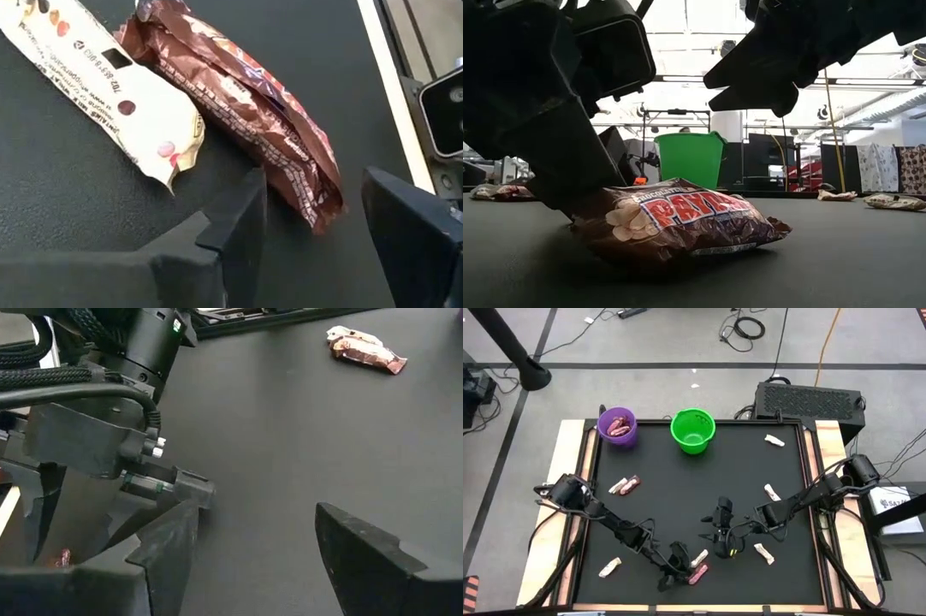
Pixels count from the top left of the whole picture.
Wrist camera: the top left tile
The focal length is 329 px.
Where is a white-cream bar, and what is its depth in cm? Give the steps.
Location: (88, 57)
Edges: (65, 94), (116, 41)
Apparent span = √((116 - 65)² + (94 - 41)²) = 74 px
True span ≈ 2.0 cm
Distance = focal length × true span / apparent span = 329 × 2.0 / 74 = 8.9 cm
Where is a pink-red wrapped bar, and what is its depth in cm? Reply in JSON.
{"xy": [250, 96], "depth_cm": 10.1}
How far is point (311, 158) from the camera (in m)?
0.102
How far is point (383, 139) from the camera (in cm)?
15.1
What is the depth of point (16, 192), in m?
0.073
